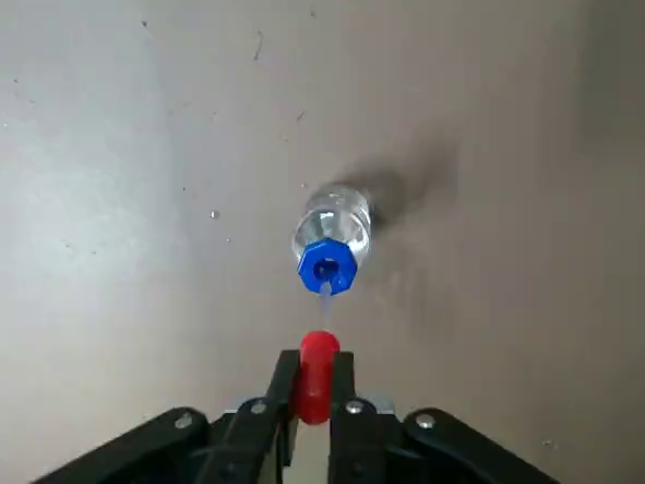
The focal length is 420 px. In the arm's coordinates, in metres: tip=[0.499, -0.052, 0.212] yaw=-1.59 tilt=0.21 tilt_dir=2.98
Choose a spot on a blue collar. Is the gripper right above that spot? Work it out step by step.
Blue collar: pixel (325, 268)
Spot straight below the gripper: (318, 371)
Gap right in the image ≈ -0.006 m
Gap up in the image ≈ -0.009 m (as if seen from straight overhead; perspective puts the point's pixel above the landing spot)
Image right, in the arm's axes = (cos(yaw), sin(yaw)) = (cos(-1.59), sin(-1.59)) = (-0.019, -1.000)
Image up, in the arm's axes = (-sin(yaw), cos(yaw)) = (1.000, -0.019)
Move = gap right * image right + gap up * image up = -0.006 * (-0.019, -1.000) + (-0.009) * (1.000, -0.019) = (-0.009, 0.006) m
New position = tip + move = (0.499, -0.052) + (-0.009, 0.006) = (0.490, -0.046) m
Distance to move = sqrt((-0.009)^2 + 0.006^2) = 0.011 m
Lined up (within 0.02 m)? 0.011 < 0.02, so yes
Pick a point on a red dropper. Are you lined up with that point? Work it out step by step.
Red dropper: pixel (315, 375)
Spot straight below the gripper: (318, 371)
Gap right in the image ≈ 0.000 m
Gap up in the image ≈ 0.009 m
Image right, in the arm's axes = (cos(yaw), sin(yaw)) = (cos(-1.59), sin(-1.59)) = (-0.019, -1.000)
Image up, in the arm's axes = (-sin(yaw), cos(yaw)) = (1.000, -0.019)
Move = gap right * image right + gap up * image up = 0.000 * (-0.019, -1.000) + 0.009 * (1.000, -0.019) = (0.009, 0.000) m
New position = tip + move = (0.499, -0.052) + (0.009, 0.000) = (0.508, -0.052) m
Distance to move = sqrt(0.009^2 + 0.000^2) = 0.009 m
Lined up (within 0.02 m)? 0.009 < 0.02, so yes
